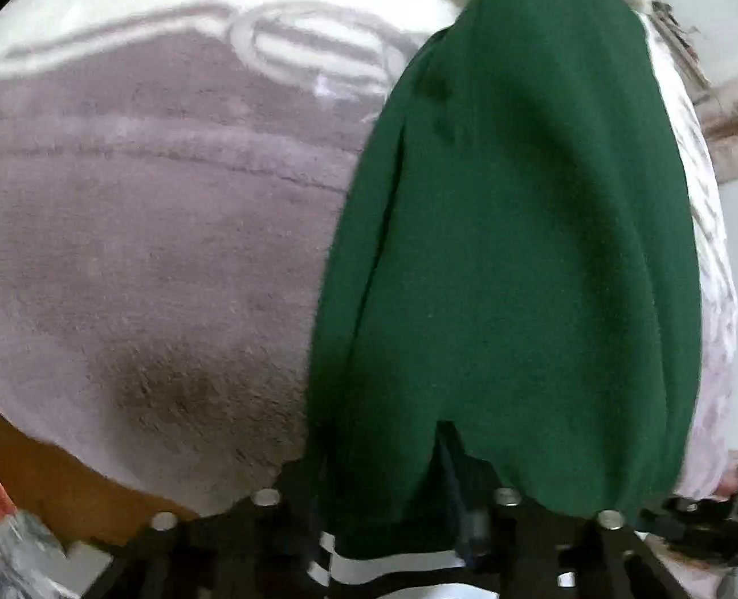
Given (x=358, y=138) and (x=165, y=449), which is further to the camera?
(x=358, y=138)

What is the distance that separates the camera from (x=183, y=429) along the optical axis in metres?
0.127

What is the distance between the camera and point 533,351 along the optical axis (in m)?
0.136

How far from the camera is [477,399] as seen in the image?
0.131 metres

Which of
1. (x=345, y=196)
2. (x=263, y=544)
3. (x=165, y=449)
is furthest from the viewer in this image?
(x=345, y=196)

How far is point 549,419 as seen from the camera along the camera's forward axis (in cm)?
13.4

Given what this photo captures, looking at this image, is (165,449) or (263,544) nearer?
(263,544)

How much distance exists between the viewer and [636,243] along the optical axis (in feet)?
0.431

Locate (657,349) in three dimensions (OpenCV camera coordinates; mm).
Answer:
(145, 20, 130)

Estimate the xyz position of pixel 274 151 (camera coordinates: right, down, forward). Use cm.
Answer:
(-4.6, -7.2, 15.5)

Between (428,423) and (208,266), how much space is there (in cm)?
11.1

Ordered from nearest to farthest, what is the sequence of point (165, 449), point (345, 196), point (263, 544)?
point (263, 544) < point (165, 449) < point (345, 196)

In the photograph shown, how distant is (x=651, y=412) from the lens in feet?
0.415

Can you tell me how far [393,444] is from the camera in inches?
4.69

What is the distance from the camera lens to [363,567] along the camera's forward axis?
105mm

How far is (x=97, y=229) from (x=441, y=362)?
0.165m

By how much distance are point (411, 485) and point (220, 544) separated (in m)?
0.077

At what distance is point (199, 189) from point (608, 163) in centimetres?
19.5

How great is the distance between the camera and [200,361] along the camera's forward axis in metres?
0.133

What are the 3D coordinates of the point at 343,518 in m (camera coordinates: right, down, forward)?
(-0.011, 0.084, 0.116)

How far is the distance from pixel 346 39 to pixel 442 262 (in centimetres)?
16.4

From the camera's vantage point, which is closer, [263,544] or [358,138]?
[263,544]

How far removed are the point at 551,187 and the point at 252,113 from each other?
14.8cm
